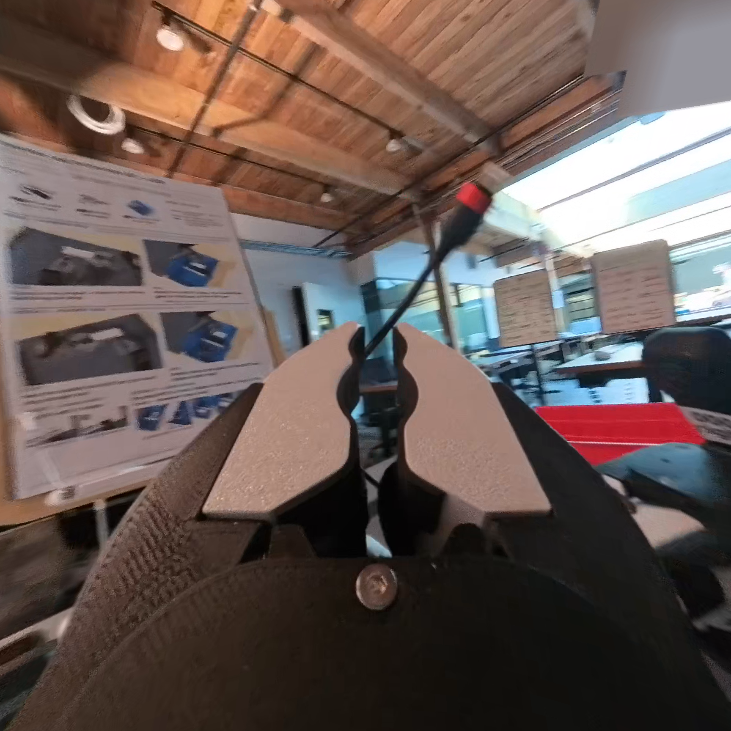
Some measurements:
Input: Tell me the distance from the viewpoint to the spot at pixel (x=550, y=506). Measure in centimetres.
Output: 6.3 centimetres
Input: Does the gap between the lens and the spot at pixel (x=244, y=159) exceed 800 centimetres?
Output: No
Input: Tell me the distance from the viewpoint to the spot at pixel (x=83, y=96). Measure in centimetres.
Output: 238.3 centimetres
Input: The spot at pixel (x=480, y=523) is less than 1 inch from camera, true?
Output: No
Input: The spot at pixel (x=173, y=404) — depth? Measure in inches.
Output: 17.1 inches
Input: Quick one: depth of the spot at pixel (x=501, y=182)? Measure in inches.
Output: 165.7 inches
